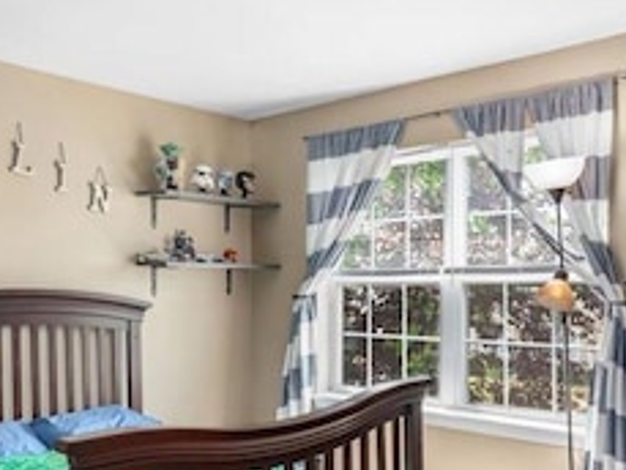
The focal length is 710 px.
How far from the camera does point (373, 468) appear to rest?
2985mm

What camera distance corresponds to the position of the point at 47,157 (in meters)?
3.82

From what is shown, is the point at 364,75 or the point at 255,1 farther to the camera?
the point at 364,75

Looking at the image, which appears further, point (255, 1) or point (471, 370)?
point (471, 370)

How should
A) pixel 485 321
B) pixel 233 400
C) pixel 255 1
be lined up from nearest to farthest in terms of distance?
pixel 255 1 → pixel 485 321 → pixel 233 400

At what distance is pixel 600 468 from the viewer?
3.08 metres

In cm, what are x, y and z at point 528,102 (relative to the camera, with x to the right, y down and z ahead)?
(106, -64, 353)

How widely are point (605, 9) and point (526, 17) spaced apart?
313 millimetres

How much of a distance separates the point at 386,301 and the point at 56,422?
195 centimetres

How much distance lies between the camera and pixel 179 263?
13.8 feet

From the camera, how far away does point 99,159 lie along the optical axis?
4.05 metres

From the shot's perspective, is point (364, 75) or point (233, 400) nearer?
point (364, 75)

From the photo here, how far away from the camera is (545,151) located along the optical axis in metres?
3.48

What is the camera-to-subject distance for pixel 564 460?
336 centimetres

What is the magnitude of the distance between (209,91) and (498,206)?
70.2 inches

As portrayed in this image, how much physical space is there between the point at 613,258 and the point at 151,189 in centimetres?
255

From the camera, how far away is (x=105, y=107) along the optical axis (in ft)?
13.4

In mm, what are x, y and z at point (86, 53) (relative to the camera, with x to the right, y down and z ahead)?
(-1122, -882, 3560)

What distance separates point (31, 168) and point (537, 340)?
2777 mm

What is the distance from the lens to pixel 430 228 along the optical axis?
404 centimetres

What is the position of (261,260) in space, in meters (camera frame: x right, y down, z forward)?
(-0.35, 0.19, 4.77)

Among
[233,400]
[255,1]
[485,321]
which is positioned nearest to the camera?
[255,1]

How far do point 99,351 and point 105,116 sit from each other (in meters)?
1.34
